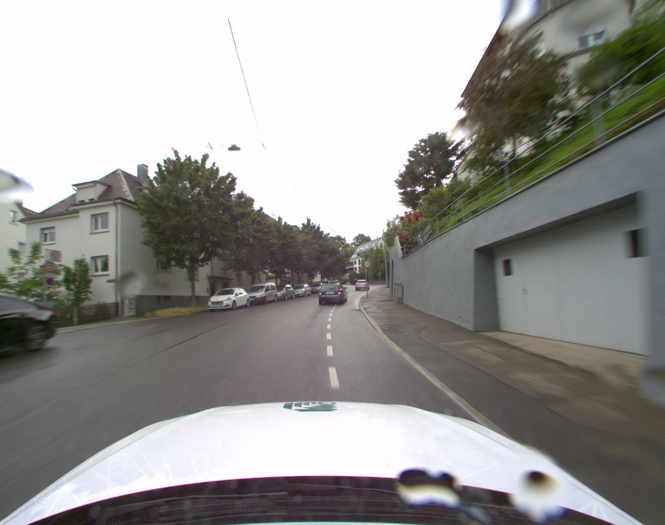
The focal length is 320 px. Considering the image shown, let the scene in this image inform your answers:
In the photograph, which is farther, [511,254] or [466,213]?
[466,213]

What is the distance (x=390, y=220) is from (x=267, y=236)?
49.9 ft

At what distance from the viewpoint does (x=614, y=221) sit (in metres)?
5.54

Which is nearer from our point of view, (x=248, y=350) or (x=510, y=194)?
(x=248, y=350)

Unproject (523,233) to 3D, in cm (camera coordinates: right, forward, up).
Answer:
(409, 750, 60)

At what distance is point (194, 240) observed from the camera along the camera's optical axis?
2391 centimetres

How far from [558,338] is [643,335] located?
2.59 metres

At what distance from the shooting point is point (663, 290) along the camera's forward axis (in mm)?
4214

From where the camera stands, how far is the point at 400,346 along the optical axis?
300 inches

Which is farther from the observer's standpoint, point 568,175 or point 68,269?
point 68,269

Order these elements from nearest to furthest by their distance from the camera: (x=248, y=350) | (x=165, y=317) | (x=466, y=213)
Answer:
(x=248, y=350), (x=466, y=213), (x=165, y=317)

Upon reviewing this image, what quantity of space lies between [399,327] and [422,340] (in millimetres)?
1945

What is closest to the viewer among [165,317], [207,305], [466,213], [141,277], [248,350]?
[248,350]

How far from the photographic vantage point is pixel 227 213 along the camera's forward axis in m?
20.6

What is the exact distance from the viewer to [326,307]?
61.6 ft

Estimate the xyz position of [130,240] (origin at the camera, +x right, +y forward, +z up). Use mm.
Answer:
(-13458, 20529, 1453)

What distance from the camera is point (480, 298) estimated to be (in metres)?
9.13

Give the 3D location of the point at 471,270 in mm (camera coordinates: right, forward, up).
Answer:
(3767, 9343, -240)

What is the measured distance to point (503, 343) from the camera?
710 centimetres

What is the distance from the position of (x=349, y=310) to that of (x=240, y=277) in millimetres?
22901

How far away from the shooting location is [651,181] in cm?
445

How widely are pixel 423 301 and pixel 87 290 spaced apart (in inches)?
758

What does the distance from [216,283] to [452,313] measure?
25260mm
